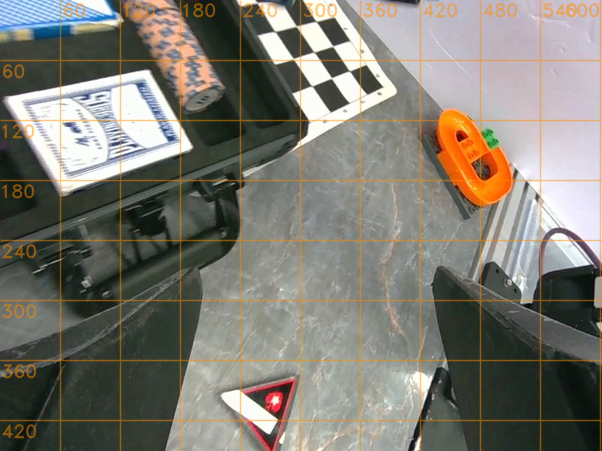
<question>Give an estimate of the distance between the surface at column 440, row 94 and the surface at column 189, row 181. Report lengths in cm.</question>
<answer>approximately 44.8 cm</answer>
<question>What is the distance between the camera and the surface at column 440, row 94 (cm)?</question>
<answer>approximately 60.0 cm</answer>
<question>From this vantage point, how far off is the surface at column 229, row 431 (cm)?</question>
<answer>approximately 30.8 cm</answer>
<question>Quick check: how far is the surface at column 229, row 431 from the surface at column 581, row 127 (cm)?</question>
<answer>approximately 58.8 cm</answer>
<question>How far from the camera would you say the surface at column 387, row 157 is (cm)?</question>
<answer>approximately 49.8 cm</answer>
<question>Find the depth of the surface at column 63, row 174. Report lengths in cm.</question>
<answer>approximately 24.9 cm</answer>
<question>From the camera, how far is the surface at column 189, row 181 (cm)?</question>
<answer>approximately 30.2 cm</answer>
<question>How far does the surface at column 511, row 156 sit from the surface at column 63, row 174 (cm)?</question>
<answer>approximately 61.8 cm</answer>
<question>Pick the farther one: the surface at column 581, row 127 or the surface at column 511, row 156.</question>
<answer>the surface at column 511, row 156</answer>
